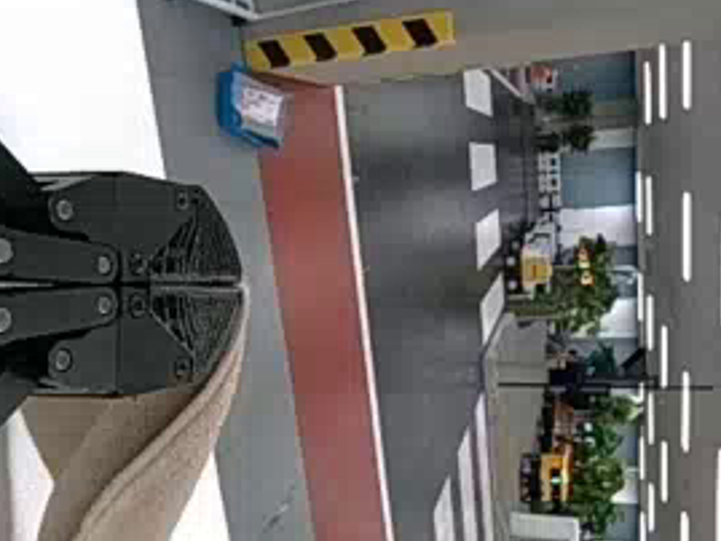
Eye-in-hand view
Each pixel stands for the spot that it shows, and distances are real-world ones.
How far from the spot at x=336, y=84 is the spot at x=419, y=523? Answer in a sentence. The spot at x=419, y=523 and the spot at x=336, y=84 sit about 10.1 ft from each other.
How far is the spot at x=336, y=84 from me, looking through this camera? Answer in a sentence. From the look of it, the spot at x=336, y=84 is 9.4 ft from the camera.
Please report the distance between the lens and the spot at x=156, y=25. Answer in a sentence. Measured from the camera, the spot at x=156, y=25 is 6.0 ft away.
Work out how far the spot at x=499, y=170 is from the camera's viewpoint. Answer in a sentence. Looking through the camera, the spot at x=499, y=170 is about 28.8 ft away.
